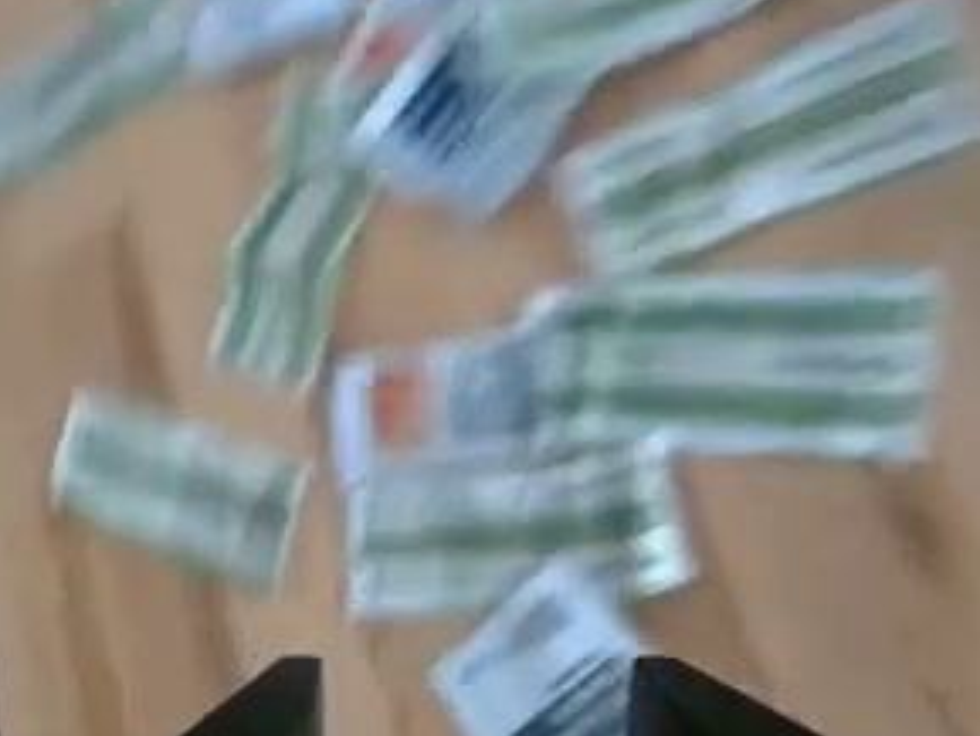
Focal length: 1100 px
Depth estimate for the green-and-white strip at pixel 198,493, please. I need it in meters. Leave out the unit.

0.303

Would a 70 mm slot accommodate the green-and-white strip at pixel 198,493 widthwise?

Yes

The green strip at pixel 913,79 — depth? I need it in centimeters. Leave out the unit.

22.6

